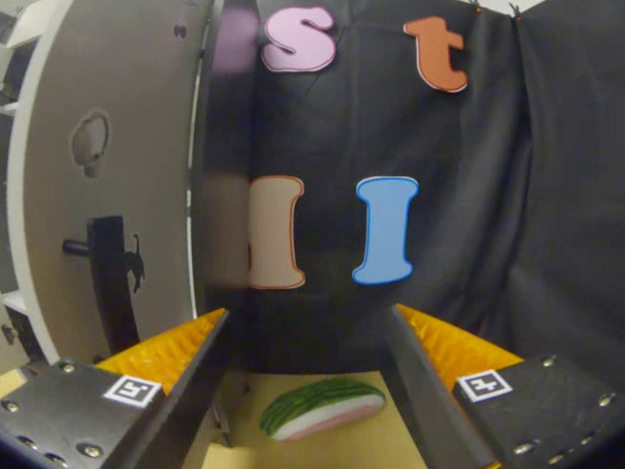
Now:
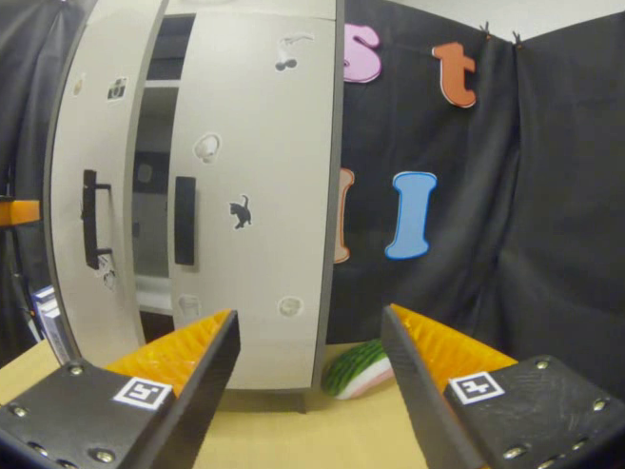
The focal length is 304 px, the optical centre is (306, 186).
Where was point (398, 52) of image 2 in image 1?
[358, 32]
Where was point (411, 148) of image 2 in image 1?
[381, 148]
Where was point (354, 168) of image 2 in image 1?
[302, 175]
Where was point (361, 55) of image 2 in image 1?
[311, 40]
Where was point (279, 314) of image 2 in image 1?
hidden
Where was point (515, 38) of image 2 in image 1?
[513, 10]
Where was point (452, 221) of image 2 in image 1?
[443, 235]
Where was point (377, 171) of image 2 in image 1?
[334, 178]
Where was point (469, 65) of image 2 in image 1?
[455, 41]
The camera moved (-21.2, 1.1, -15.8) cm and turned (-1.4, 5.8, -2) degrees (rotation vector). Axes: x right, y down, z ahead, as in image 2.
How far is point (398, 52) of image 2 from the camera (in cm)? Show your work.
Match in image 1: (358, 32)
Lens distortion: too large to triangulate
Estimated depth ≈ 86.8 cm
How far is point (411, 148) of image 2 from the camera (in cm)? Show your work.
Match in image 1: (381, 148)
Lens distortion: too large to triangulate
Estimated depth ≈ 89.8 cm
